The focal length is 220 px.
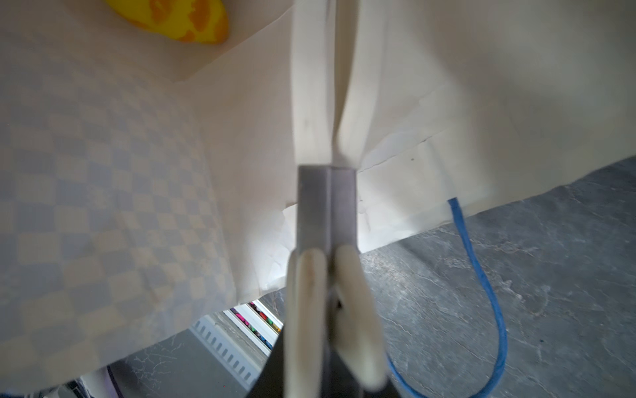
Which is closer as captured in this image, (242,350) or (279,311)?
(279,311)

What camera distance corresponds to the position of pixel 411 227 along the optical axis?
0.202 metres

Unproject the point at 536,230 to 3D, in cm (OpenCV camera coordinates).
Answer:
(16.8, 2.8, 17.4)

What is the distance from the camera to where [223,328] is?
1.017 feet

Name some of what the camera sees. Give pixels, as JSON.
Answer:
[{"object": "blue cord handle", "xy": [481, 276]}]

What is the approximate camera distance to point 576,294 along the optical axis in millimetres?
173

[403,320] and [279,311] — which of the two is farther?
[279,311]

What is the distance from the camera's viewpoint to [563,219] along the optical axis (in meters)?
0.167

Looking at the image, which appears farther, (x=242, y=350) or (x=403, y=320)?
(x=242, y=350)

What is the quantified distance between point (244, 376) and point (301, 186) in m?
0.363

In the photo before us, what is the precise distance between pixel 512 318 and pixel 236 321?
306 millimetres

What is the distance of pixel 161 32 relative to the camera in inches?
6.33

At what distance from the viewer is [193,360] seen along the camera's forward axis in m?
0.343

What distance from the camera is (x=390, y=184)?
199mm

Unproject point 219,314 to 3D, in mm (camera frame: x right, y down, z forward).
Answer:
(-141, 159, 306)

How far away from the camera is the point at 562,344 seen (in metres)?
0.183

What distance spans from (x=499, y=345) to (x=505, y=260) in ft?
0.245
